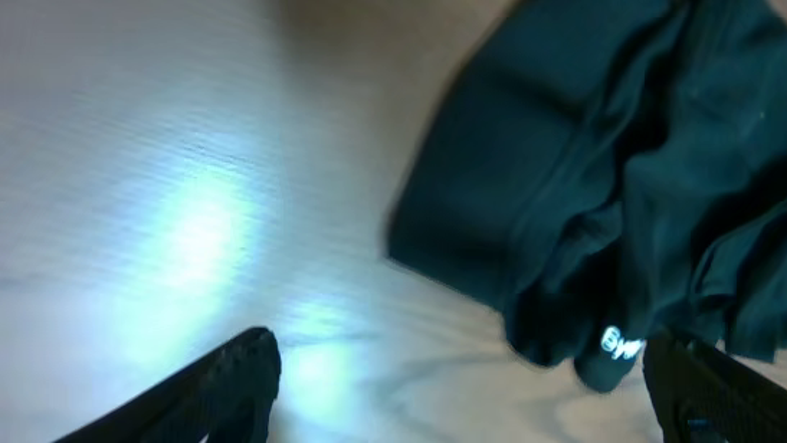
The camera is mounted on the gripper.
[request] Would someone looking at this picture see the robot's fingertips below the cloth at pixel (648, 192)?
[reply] yes
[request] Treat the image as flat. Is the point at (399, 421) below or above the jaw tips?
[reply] below
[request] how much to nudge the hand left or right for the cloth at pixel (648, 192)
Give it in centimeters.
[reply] right 9
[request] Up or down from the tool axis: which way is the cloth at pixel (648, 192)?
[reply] down
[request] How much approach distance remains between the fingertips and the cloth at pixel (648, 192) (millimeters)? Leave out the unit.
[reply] 137
